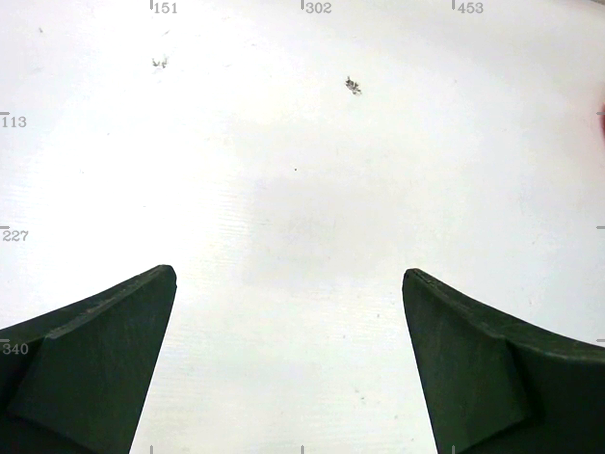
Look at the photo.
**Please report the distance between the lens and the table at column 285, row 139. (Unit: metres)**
0.371

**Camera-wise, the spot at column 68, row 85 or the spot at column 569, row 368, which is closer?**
spot at column 569, row 368

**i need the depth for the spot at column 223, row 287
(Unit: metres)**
0.318

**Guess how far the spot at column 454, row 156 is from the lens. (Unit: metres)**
0.424

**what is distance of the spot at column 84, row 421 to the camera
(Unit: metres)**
0.089

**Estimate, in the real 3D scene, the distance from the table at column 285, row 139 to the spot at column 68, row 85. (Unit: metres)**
0.197

